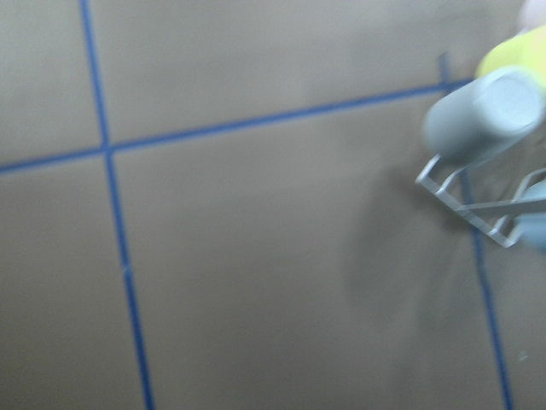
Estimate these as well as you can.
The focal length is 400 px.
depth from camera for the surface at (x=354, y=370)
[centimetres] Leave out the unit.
44.8
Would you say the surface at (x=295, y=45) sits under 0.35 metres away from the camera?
No
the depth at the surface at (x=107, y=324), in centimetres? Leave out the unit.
43.4
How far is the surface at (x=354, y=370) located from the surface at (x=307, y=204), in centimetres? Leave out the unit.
19.4
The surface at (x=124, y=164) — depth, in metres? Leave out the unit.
0.445
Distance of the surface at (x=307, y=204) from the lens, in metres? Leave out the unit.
0.455
